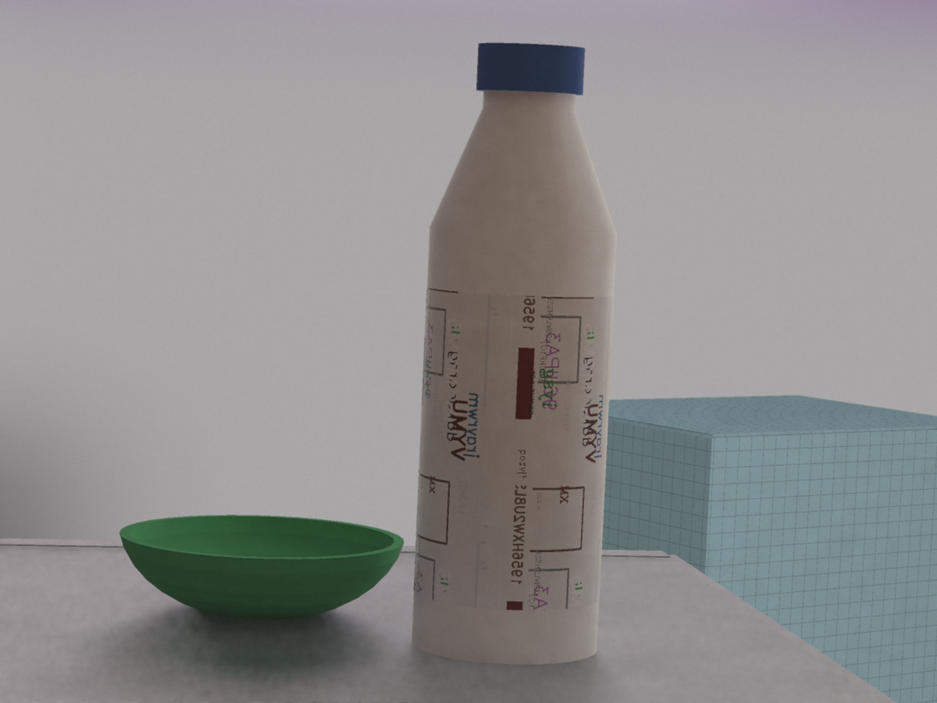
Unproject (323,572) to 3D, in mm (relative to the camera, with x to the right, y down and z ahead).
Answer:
(-42, 64, 729)

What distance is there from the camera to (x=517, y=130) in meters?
0.698

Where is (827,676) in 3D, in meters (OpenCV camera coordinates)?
(0.099, 0.090, 0.700)

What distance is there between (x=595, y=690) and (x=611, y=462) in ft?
6.462

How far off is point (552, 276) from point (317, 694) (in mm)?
131

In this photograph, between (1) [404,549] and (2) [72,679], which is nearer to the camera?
(2) [72,679]

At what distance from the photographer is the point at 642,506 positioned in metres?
2.595

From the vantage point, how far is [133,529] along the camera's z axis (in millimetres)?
768

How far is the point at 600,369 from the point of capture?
0.705 metres

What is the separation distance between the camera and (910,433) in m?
2.665

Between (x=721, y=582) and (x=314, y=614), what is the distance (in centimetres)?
181.0

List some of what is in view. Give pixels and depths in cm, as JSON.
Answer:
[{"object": "bowl", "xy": [261, 576], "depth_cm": 72.4}]

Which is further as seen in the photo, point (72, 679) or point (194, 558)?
point (194, 558)

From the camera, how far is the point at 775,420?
2676mm

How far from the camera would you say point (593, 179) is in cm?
70.6

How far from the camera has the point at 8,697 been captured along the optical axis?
0.629 meters

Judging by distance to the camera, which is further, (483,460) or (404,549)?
(404,549)

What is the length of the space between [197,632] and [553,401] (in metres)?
0.124
